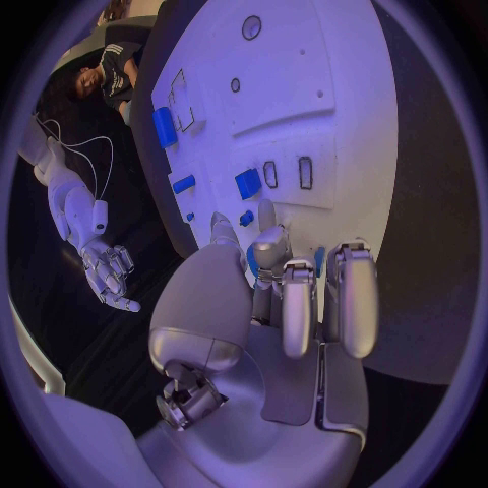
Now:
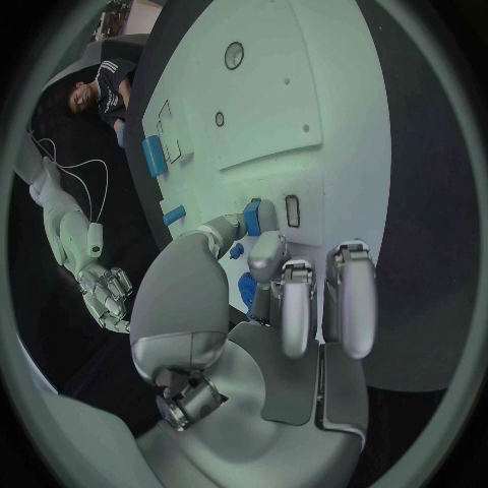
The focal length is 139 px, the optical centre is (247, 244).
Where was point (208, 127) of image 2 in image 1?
[223, 94]
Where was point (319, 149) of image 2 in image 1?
[332, 115]
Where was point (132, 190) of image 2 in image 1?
[138, 169]
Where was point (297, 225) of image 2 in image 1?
[309, 187]
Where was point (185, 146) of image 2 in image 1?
[198, 114]
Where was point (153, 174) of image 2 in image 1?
[162, 144]
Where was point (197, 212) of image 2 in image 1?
[208, 181]
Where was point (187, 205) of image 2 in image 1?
[197, 174]
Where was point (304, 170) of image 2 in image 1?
[317, 133]
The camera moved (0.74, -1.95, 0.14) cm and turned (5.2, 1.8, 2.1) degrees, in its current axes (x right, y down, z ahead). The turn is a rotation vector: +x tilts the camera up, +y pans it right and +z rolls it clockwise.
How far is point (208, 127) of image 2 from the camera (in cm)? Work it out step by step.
Same point in image 1: (223, 94)
Lens distortion: too large to triangulate
Depth ≈ 12.8 cm
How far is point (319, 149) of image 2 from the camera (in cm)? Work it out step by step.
Same point in image 1: (332, 115)
Lens distortion: too large to triangulate
Depth ≈ 8.9 cm
